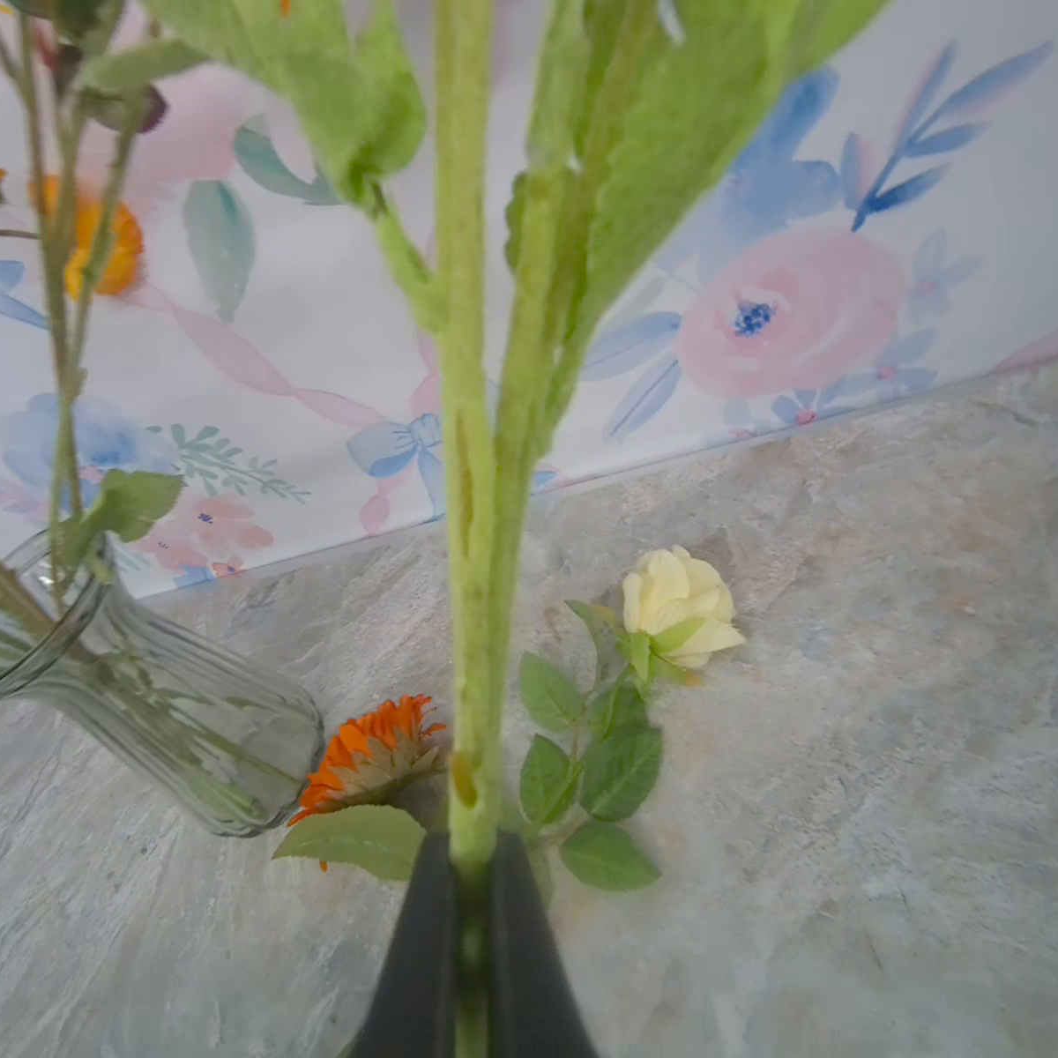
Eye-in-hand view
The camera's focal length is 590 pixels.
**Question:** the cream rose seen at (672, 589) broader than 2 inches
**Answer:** Yes

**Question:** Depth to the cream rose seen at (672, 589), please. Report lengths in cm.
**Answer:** Around 36.2 centimetres.

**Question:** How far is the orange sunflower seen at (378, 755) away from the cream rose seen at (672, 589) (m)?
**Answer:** 0.201 metres or so.

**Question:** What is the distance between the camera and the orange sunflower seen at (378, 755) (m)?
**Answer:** Around 0.356 metres.

